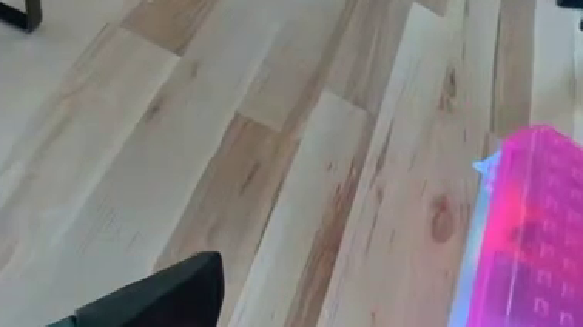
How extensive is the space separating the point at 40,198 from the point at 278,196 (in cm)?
11.8

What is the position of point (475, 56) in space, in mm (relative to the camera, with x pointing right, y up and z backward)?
(163, 95, -427)

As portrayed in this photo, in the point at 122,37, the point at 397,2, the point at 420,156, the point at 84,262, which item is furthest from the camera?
the point at 397,2

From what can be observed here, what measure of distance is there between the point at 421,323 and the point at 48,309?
0.629 feet

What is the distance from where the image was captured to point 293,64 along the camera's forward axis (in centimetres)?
35.3

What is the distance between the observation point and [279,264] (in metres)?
0.277

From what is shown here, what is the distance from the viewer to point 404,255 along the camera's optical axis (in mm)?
305

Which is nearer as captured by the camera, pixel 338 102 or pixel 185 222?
pixel 185 222

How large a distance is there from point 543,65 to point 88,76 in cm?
39.1

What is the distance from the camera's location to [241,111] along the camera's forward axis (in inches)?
12.56

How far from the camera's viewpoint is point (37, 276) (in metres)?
0.241

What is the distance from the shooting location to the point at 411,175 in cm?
33.8

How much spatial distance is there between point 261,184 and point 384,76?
14.1 cm

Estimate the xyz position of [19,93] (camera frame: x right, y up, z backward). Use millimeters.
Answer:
(-136, 35, -281)

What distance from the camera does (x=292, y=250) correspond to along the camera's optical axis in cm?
28.4

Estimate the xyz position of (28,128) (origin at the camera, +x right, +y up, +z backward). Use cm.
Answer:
(-12.9, 1.7, -27.4)

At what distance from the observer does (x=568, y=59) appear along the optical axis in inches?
18.89

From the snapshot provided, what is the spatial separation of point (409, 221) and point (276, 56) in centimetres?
14.3

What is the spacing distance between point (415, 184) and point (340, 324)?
4.54 inches

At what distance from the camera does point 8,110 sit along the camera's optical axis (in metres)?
0.275

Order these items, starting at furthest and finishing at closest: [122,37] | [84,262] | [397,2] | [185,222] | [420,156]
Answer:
[397,2] > [420,156] > [122,37] > [185,222] > [84,262]

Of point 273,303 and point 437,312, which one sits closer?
point 273,303

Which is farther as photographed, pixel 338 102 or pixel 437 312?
pixel 338 102
